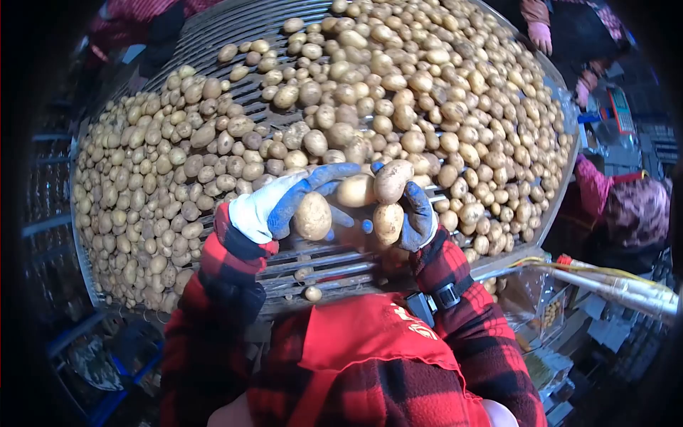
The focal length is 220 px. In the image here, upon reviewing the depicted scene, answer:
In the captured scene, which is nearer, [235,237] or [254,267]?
[235,237]

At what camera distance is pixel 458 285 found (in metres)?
0.315

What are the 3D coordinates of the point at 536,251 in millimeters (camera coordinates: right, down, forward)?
(558, 77, 489)

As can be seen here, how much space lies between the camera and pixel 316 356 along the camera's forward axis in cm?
19.8

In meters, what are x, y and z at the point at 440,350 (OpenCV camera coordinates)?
(0.092, 0.132, 0.192)

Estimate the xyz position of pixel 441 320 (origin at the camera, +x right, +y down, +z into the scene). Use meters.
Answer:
(0.144, 0.155, 0.314)

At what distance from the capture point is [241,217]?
24.3cm

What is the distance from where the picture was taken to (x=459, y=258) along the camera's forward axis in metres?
0.322

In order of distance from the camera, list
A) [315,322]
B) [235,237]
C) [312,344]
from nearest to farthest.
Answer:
[312,344] → [235,237] → [315,322]

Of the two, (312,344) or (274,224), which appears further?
(274,224)

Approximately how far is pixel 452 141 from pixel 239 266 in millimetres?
464

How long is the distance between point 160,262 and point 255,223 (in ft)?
1.435

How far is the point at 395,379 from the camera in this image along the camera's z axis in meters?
0.163

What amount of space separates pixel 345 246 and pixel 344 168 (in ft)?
0.701

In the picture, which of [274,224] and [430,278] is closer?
[274,224]

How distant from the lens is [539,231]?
50.6 cm

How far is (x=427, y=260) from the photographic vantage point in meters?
0.332

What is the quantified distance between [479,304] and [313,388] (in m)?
0.272

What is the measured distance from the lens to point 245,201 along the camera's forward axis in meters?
0.250

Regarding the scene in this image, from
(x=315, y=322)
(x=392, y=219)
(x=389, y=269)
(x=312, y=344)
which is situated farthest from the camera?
(x=389, y=269)

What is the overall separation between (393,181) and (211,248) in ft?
0.842

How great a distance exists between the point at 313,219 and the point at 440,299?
0.234 metres

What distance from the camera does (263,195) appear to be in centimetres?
25.2
